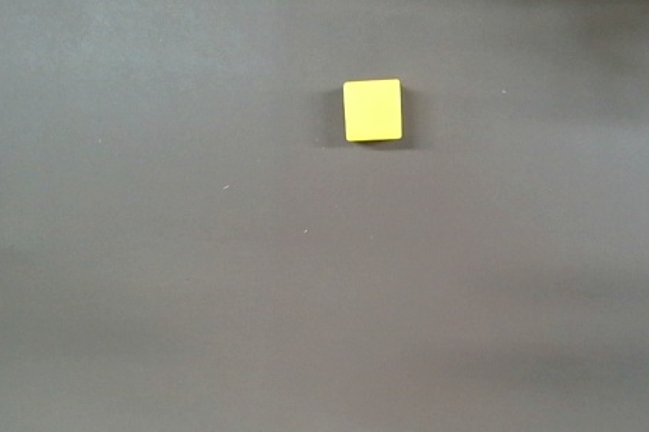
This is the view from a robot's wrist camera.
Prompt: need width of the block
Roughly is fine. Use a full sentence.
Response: The physical width of the block comes out to 0.05 m.

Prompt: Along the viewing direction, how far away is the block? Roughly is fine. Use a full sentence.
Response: The depth of the block is 0.47 m.

